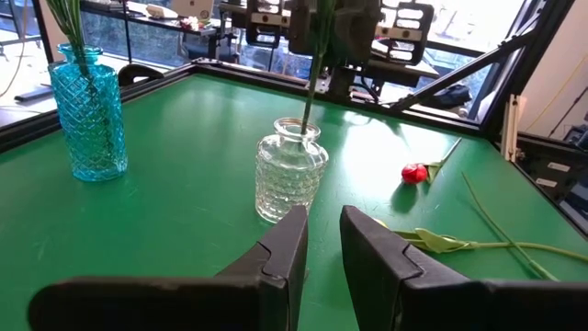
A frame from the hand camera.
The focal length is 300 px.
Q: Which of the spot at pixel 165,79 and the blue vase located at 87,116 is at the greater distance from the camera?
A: the spot at pixel 165,79
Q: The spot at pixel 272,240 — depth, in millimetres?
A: 76 millimetres
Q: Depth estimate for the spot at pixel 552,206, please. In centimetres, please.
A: 46.4 centimetres
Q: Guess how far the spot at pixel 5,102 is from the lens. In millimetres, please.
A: 2604 millimetres
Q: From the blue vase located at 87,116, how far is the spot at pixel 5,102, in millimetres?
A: 3343 millimetres
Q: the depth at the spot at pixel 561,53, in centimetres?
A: 305.2 centimetres
